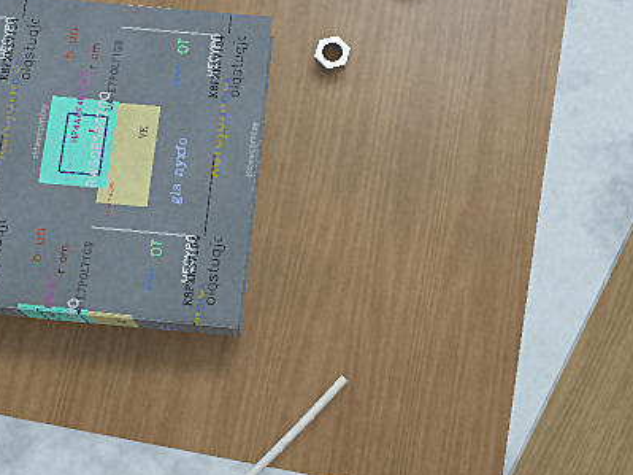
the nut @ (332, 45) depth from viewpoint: 55.9 cm
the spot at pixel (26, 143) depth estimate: 52.5 cm
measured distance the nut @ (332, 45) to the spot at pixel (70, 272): 17.5 cm
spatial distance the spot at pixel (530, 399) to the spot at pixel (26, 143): 27.0 cm
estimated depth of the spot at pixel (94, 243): 51.3 cm
